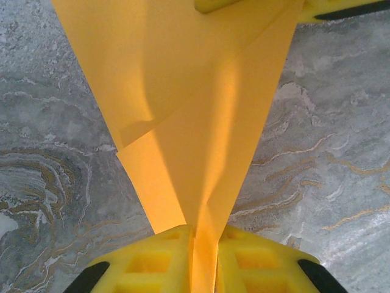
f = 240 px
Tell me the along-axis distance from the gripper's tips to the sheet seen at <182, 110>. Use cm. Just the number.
3.6
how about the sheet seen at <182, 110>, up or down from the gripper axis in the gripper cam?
up
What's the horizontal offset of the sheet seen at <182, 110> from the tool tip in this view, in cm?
left by 0.8
